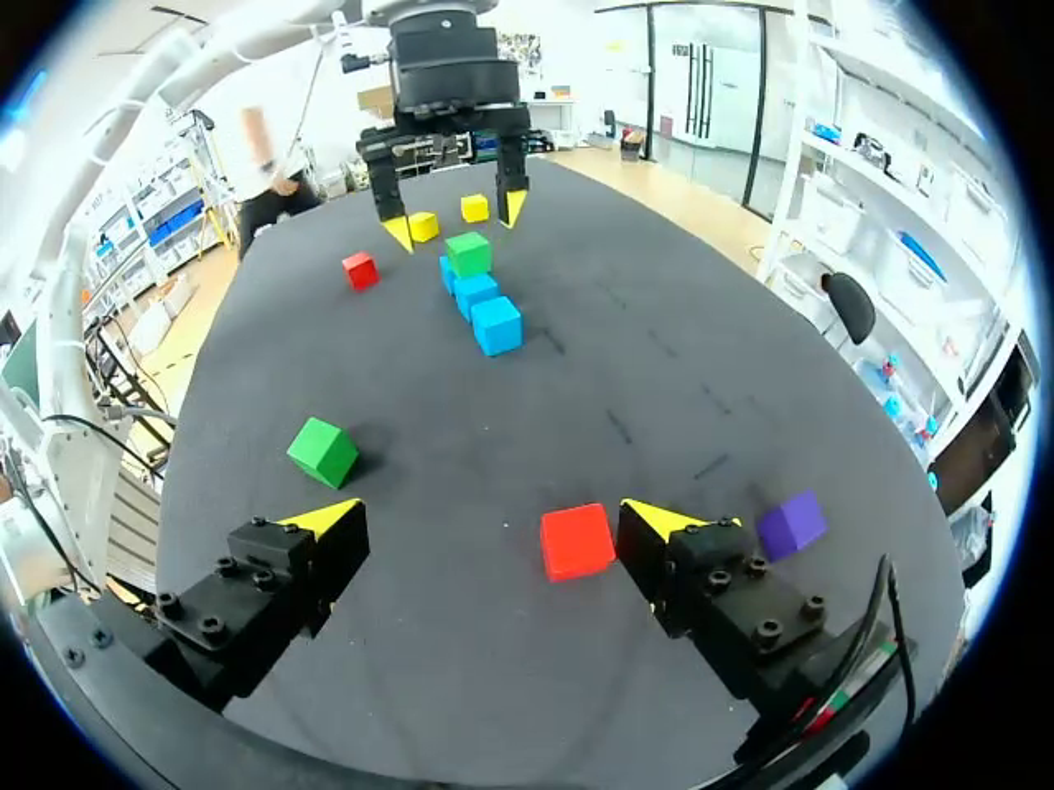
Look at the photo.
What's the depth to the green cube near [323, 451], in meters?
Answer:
0.185 meters.
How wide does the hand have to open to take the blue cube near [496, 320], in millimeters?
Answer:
35 millimeters.
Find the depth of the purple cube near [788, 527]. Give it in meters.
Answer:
0.133 meters.
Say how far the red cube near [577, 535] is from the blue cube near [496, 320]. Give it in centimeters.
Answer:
16.1 centimeters.
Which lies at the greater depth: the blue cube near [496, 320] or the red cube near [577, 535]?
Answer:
The blue cube.
